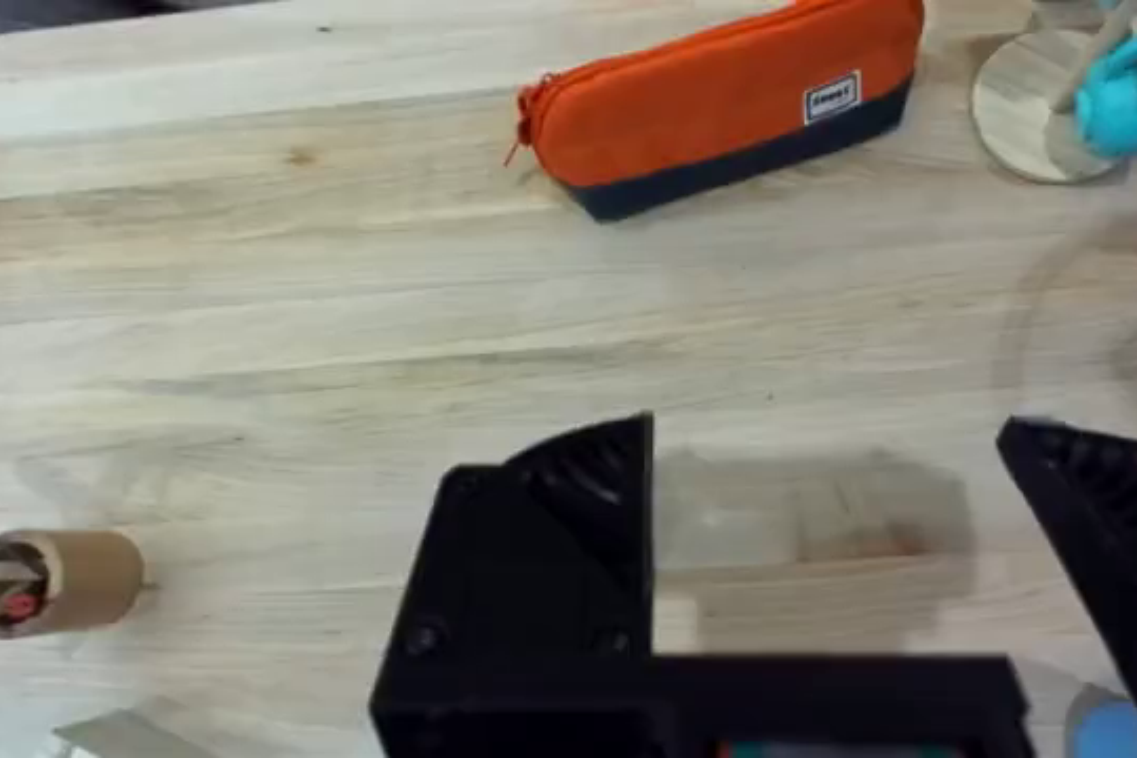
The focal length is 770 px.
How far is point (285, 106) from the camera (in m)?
0.549
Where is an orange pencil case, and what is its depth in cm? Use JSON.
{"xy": [725, 102], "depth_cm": 43.1}
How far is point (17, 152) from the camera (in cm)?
56.5
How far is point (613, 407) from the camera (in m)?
0.467
